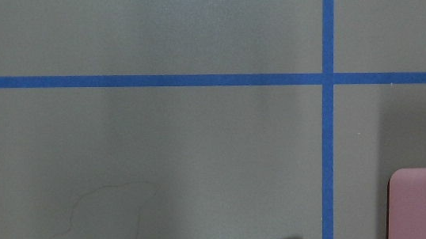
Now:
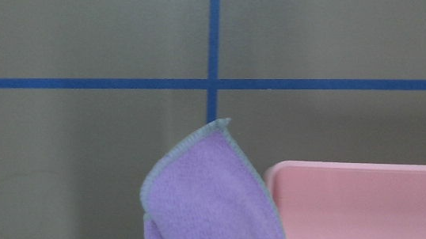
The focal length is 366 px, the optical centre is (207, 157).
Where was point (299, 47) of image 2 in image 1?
[423, 36]
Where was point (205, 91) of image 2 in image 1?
[320, 86]
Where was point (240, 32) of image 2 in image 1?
[357, 19]
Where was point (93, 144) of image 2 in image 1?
[194, 149]
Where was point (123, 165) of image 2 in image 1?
[228, 172]
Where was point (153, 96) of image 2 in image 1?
[261, 94]
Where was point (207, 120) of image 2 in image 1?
[322, 119]
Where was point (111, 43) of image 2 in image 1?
[212, 34]
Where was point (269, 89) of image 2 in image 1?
[391, 83]
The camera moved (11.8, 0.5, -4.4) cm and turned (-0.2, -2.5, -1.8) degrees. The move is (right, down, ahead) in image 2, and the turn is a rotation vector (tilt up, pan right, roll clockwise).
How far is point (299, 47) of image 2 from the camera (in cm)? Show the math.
Match in image 1: (423, 36)
Lens distortion: small
Corrected for the turn = (423, 36) rotated by (0.2, 2.5, 1.8) degrees = (449, 39)
Disparity in x = 449 - 299 = 150 px
Pixels from centre = 449 - 207 = 242 px
Depth = (focal length · move right - pixels from centre · move ahead) / disparity = (366 · 11.8 - 242 · (-4.4)) / 150 = (4318.8 - (-1064.8)) / 150 = 5383.6 / 150 = 35.9 cm
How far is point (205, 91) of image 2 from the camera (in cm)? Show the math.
Match in image 1: (320, 86)
Lens distortion: small
Corrected for the turn = (320, 86) rotated by (0.2, 2.5, 1.8) degrees = (340, 88)
Disparity in x = 340 - 205 = 135 px
Pixels from centre = 340 - 207 = 133 px
Depth = (focal length · move right - pixels from centre · move ahead) / disparity = (366 · 11.8 - 133 · (-4.4)) / 135 = (4318.8 - (-585.2)) / 135 = 4904 / 135 = 36.3 cm
